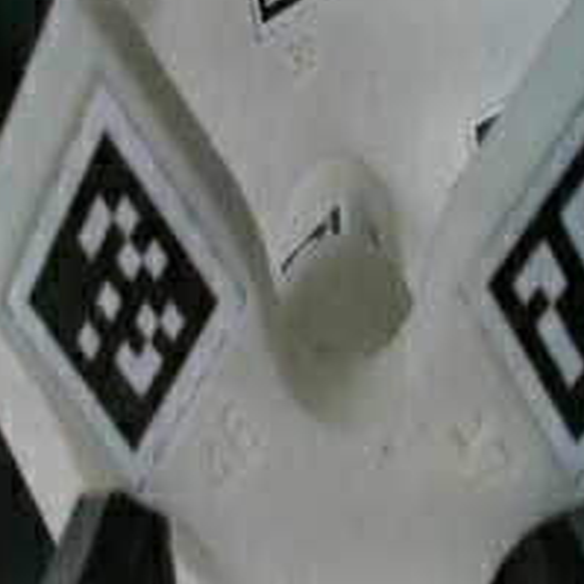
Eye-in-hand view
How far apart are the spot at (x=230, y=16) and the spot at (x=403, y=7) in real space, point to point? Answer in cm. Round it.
Somewhere around 6cm.
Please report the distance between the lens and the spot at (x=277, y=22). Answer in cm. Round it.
16cm, roughly.
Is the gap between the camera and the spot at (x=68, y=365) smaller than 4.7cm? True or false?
False
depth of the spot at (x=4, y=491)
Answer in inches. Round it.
Estimated at 8in.
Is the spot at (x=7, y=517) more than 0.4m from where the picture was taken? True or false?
False
